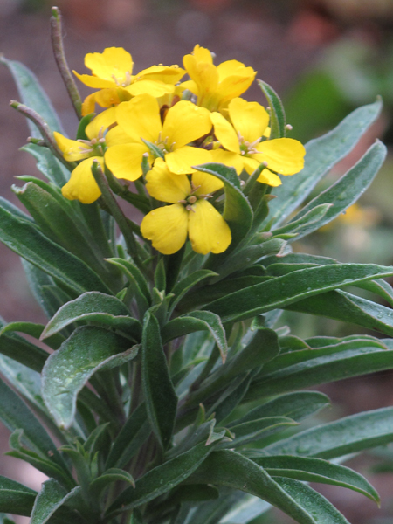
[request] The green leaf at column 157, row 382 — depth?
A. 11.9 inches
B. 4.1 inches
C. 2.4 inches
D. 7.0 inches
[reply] D
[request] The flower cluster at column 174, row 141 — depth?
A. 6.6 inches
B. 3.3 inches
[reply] A
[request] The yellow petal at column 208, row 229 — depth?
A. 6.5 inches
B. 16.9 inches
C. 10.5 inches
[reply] A
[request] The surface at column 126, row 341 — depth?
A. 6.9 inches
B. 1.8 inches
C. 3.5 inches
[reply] A
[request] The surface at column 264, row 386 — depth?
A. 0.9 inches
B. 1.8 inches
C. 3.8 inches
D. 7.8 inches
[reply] D
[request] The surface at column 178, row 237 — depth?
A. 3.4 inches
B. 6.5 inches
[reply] B
